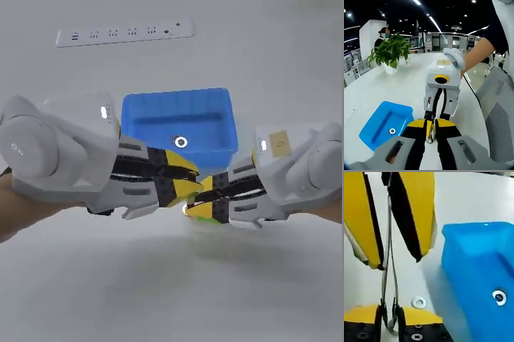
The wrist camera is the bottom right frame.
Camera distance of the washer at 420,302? Approximately 6.8 inches.
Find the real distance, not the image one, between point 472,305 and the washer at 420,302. Somewhere around 2.2 inches.
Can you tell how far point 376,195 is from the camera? Its depth is about 15.3 inches.
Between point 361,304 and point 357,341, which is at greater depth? The more distant is point 361,304.
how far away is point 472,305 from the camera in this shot It's 5.9 inches away.
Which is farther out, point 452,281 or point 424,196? Point 452,281 lies farther out.
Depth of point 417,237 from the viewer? Roughly 3.0 inches.
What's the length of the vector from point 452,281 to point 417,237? Somewhere around 5.0 inches.
